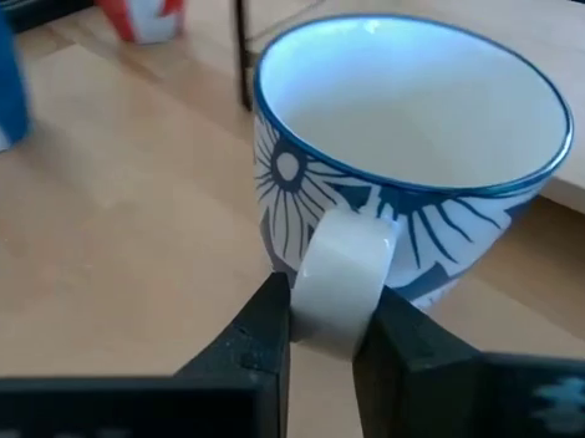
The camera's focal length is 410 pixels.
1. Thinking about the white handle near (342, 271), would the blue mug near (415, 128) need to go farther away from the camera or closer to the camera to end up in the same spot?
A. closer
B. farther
A.
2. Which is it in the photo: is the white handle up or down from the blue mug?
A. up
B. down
B.
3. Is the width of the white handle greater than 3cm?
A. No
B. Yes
A.
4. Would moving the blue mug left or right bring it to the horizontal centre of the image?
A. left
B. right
A.
